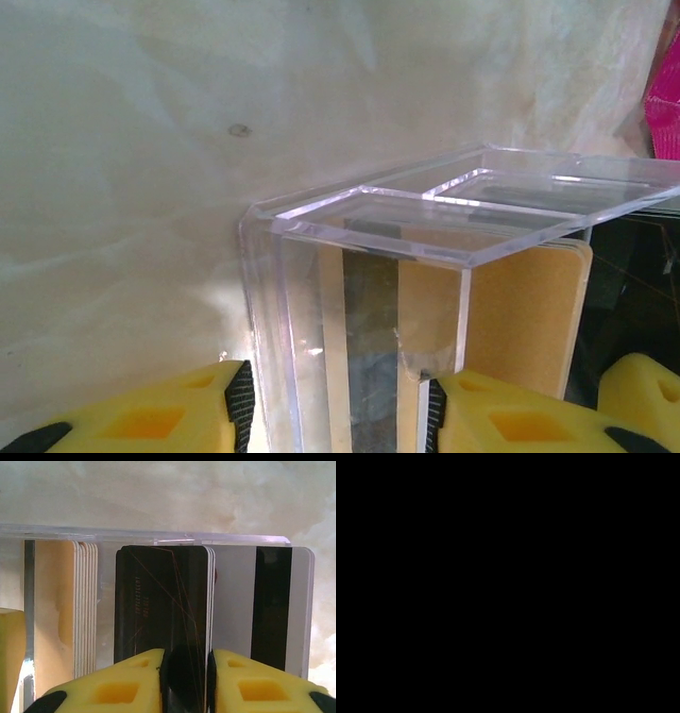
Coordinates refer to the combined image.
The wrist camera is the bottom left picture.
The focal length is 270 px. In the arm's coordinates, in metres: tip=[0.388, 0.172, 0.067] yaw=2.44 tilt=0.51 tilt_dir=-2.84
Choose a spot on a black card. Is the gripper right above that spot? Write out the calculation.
Black card: at (163, 599)
Where the gripper would land: (189, 663)
Error right in the picture ~ -0.007 m
Error up in the picture ~ 0.021 m
Picture right, in the arm's axes = (cos(yaw), sin(yaw)) = (cos(2.44), sin(2.44)) = (-0.764, 0.645)
Picture up, in the arm's axes = (-sin(yaw), cos(yaw)) = (-0.645, -0.764)
Move = error right * picture right + error up * picture up = -0.007 * (-0.764, 0.645) + 0.021 * (-0.645, -0.764) = (-0.008, -0.021) m
Target = tip + move = (0.388, 0.172) + (-0.008, -0.021) = (0.380, 0.151) m
Distance to move = sqrt((-0.008)**2 + (-0.021)**2) = 0.022 m
Lined up (within 0.02 m)? 0.022 >= 0.02, so no
